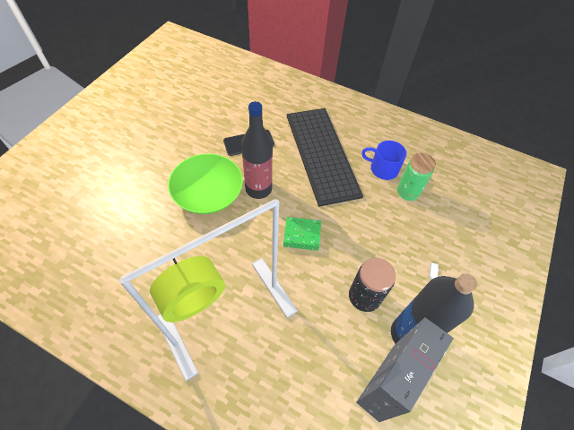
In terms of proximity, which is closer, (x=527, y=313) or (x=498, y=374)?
(x=498, y=374)

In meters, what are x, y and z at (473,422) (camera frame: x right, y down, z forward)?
(0.386, 0.429, 0.805)

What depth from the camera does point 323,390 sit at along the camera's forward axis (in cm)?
82.7

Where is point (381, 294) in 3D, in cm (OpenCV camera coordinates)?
(19.9, 16.7, 81.8)

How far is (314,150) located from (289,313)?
0.498 m

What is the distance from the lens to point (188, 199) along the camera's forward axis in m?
1.063

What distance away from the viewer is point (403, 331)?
821 millimetres

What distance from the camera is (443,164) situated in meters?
1.173

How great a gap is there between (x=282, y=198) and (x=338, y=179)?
0.170 m

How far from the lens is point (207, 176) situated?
3.632 feet

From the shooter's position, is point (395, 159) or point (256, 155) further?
point (395, 159)

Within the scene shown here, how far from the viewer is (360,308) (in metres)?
0.908

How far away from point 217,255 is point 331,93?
69.7 centimetres

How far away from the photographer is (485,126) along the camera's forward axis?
2.565 m

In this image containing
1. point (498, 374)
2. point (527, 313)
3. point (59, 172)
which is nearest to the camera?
point (498, 374)

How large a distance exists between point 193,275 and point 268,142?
1.438 ft

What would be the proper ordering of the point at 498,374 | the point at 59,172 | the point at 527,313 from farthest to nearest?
the point at 59,172, the point at 527,313, the point at 498,374

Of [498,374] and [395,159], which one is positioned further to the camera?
[395,159]

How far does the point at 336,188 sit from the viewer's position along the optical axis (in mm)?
1089

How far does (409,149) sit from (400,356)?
0.719 meters

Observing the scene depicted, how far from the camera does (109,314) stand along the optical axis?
895 millimetres

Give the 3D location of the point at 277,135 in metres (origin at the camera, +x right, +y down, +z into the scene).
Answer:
(-0.029, -0.246, 1.210)

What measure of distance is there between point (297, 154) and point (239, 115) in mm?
242
